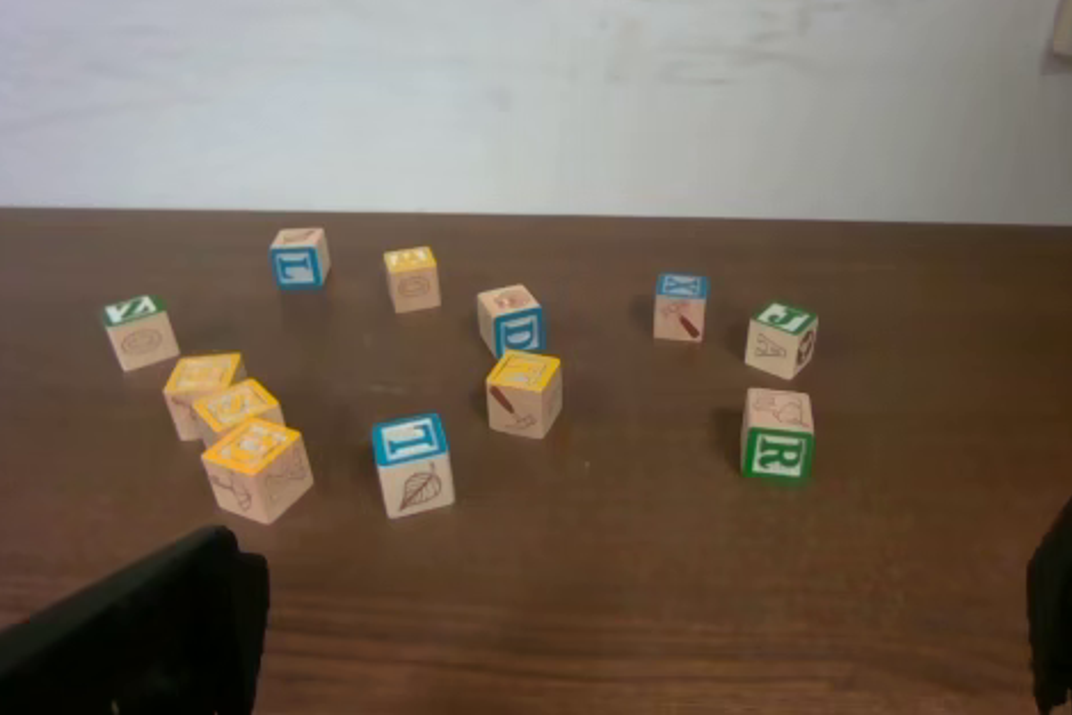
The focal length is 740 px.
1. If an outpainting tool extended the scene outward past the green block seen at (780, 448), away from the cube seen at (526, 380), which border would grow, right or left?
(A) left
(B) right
B
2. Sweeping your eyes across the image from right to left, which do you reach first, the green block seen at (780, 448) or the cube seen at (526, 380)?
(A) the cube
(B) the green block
B
